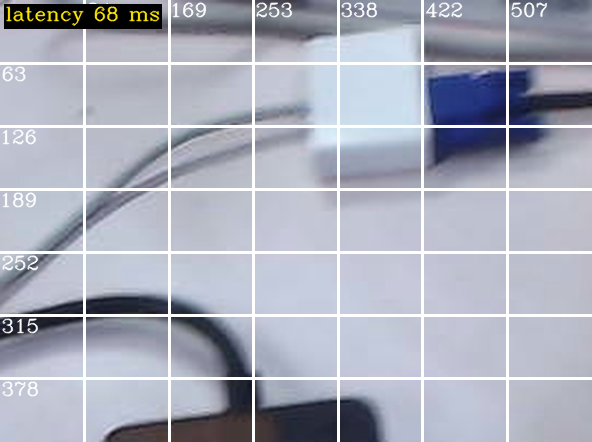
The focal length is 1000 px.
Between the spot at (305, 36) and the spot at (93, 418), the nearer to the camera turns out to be the spot at (93, 418).
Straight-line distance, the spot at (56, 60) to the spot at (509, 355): 22 cm.
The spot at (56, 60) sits 40 cm from the camera.
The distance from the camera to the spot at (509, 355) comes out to 28 cm.
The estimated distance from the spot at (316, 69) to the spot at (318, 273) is 8 cm.
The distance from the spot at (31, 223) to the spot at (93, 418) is 9 cm.
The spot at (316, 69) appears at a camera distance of 35 cm.
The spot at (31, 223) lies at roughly 34 cm from the camera.
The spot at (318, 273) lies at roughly 31 cm from the camera.
